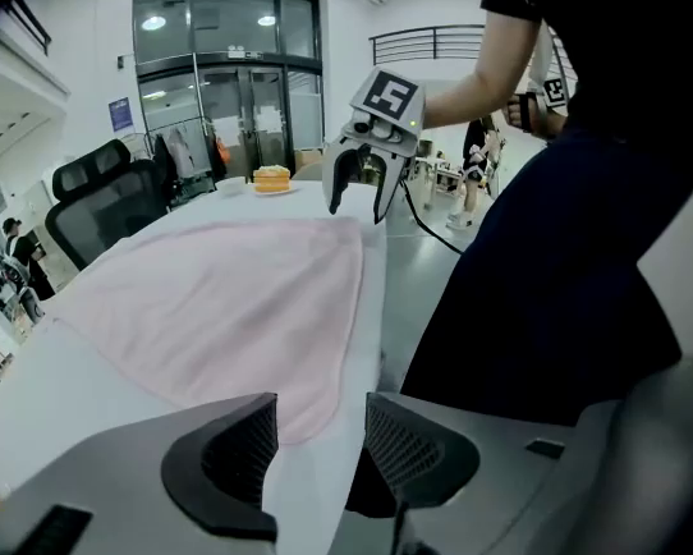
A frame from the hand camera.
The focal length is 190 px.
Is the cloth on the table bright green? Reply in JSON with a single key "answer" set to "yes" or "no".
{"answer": "no"}

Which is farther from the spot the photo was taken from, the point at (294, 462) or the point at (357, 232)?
point at (357, 232)

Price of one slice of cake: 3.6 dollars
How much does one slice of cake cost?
One slice of cake costs 3.6 dollars.

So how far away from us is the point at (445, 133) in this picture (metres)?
3.577

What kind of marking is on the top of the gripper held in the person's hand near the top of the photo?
A black-and-white square marker

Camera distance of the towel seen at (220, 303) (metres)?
0.181

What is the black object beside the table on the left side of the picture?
It is an office chair with a mesh back.

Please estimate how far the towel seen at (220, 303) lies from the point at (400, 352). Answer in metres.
0.968

